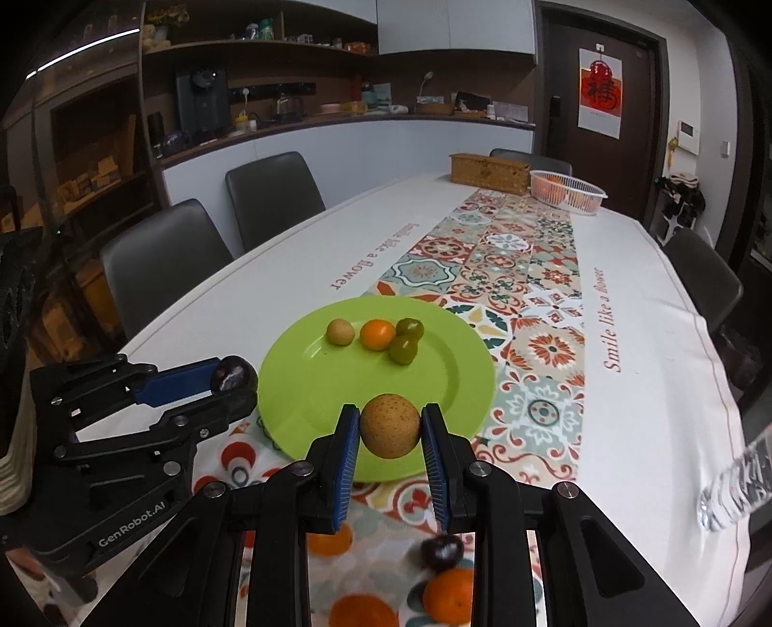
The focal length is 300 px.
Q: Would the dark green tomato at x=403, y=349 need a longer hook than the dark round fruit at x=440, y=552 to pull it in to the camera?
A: Yes.
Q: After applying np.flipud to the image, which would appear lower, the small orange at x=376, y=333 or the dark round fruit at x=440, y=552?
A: The small orange.
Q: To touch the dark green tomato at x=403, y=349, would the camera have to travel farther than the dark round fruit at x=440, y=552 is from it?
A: Yes.
